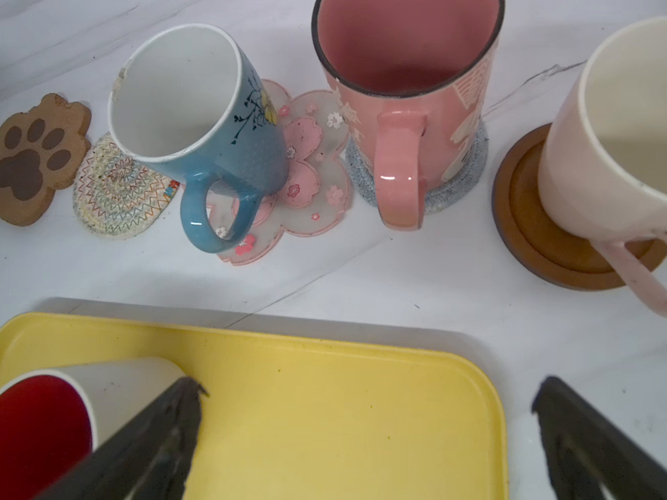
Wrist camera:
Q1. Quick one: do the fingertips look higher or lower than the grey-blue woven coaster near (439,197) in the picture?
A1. lower

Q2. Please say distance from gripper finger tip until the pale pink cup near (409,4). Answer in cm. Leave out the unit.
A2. 19.1

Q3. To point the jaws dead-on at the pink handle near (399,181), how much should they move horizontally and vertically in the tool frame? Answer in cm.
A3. 1.6 to the right, 3.1 up

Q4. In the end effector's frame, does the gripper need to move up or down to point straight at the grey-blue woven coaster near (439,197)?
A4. down

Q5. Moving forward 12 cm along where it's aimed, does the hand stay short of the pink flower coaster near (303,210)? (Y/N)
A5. Y

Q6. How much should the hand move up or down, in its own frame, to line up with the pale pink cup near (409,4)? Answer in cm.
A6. 9.4 up

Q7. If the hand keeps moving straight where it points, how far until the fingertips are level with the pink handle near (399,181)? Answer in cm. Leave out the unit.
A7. 6.9

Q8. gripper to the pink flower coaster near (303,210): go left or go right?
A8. left

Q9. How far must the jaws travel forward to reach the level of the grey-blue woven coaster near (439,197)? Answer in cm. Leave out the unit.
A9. 16.0

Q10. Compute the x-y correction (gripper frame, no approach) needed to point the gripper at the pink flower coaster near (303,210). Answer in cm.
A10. 4.4 to the left, 3.8 down

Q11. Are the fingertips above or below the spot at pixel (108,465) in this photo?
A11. above

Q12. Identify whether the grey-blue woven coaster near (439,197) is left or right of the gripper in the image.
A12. right

